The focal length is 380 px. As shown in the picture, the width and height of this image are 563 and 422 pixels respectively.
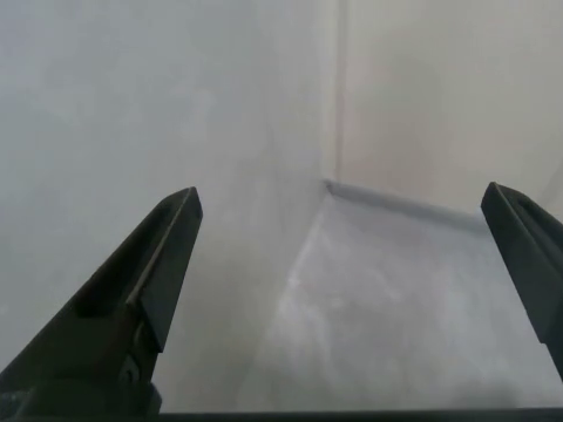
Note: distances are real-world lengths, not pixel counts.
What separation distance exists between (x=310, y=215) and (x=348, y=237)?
11.9cm

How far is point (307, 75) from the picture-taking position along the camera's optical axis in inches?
21.75

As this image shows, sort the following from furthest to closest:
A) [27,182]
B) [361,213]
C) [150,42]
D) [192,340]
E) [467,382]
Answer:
[361,213] → [467,382] → [192,340] → [150,42] → [27,182]

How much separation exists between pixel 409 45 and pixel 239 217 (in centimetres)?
33.3

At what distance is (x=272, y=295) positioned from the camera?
71.8 centimetres

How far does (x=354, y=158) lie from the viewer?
2.358 ft

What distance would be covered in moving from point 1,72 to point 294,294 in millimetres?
634

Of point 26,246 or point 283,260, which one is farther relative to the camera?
point 283,260

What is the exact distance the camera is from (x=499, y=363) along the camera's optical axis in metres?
0.65

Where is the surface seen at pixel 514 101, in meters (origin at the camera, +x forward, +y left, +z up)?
(0.508, -0.328, 0.155)

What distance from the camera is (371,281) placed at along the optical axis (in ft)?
2.53

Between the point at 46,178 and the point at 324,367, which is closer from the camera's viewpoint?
the point at 46,178

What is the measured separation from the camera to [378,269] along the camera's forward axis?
0.78 m

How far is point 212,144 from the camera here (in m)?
0.41

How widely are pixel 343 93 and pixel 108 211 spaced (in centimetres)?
43.7

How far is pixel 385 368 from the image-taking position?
681 millimetres

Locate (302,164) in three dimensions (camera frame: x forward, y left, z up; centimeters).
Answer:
(65.0, -3.6, 7.9)

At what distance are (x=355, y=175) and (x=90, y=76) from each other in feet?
1.84

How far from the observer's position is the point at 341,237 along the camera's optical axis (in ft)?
2.75

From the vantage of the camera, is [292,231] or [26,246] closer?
[26,246]

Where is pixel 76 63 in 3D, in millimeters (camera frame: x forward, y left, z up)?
(248, 126, 91)

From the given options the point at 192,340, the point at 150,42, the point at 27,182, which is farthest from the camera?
the point at 192,340

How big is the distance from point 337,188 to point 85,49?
66.3cm
